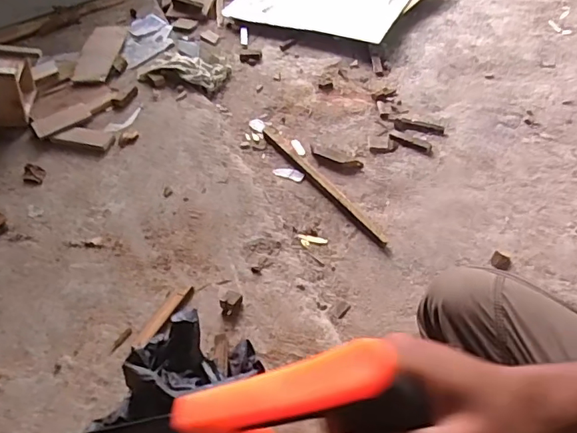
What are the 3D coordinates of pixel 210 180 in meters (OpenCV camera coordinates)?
(-0.168, -0.080, 1.120)

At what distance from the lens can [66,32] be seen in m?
1.574

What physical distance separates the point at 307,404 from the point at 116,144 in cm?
110.4

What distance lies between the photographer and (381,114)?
4.229 feet

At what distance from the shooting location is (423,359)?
0.812 feet

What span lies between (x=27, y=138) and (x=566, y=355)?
124.7 centimetres

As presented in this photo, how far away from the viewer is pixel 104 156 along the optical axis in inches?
47.11

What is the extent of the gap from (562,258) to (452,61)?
0.744m

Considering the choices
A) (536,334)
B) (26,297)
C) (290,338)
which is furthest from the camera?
(26,297)

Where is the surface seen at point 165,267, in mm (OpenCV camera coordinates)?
(-229, 93, 981)

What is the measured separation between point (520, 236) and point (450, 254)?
0.508ft

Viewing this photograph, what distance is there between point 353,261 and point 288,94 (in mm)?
577

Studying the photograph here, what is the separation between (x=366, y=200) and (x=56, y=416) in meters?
0.678

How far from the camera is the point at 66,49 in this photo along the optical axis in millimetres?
1515

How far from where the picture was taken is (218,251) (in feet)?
3.248

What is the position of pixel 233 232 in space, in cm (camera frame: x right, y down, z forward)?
(-10.7, 2.9, 102.0)

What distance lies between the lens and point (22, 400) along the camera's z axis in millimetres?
837

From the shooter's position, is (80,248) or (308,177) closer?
(80,248)

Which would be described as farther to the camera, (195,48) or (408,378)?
(195,48)

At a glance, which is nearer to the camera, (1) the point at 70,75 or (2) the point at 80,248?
(2) the point at 80,248

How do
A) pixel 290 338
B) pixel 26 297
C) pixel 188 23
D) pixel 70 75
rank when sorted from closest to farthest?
pixel 290 338
pixel 26 297
pixel 70 75
pixel 188 23

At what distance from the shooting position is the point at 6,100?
1255 millimetres

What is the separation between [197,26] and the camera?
1613 millimetres
